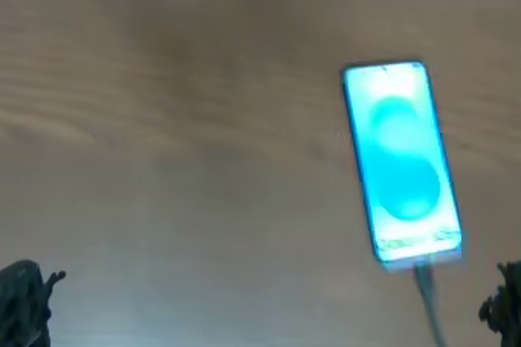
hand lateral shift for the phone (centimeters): right by 10.4
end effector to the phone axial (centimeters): 27.5
